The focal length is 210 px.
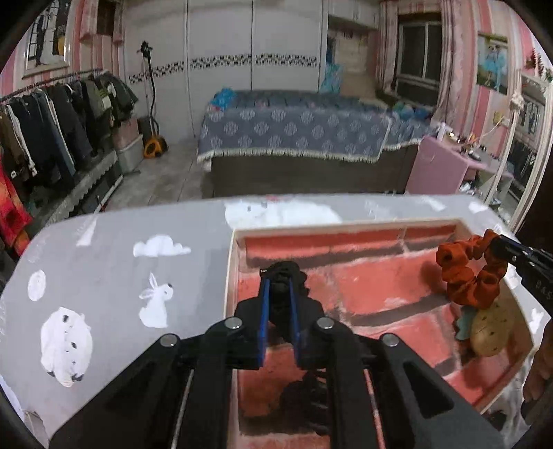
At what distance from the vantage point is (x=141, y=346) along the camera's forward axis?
141 mm

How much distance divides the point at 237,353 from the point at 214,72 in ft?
10.890

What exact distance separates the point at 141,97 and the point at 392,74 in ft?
12.274

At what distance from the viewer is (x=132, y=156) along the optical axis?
6.878 ft

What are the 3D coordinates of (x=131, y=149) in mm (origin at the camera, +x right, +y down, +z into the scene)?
(-1800, -960, 2048)

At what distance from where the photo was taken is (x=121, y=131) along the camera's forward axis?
1786mm

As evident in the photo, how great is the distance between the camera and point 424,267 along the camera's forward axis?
0.693ft

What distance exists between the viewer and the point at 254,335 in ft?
0.227

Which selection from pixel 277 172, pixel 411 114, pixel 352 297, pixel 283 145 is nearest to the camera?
pixel 352 297

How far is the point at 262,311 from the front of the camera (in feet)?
0.273

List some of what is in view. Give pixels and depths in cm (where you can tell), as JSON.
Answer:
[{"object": "black scrunchie", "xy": [289, 273], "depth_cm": 12.6}, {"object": "clothes rack", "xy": [52, 124]}, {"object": "pink dresser", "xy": [446, 166], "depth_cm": 117.2}, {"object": "bed", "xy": [294, 131], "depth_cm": 121.3}]

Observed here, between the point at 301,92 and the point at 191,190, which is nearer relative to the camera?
the point at 191,190

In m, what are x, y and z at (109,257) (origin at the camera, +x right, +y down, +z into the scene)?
(-0.221, 0.040, 0.215)

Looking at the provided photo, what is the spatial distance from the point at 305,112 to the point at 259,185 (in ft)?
1.862

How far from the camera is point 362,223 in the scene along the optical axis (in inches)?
9.21

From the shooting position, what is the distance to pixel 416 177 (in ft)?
4.934

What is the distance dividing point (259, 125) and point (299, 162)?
363mm

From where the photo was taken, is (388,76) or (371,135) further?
(388,76)
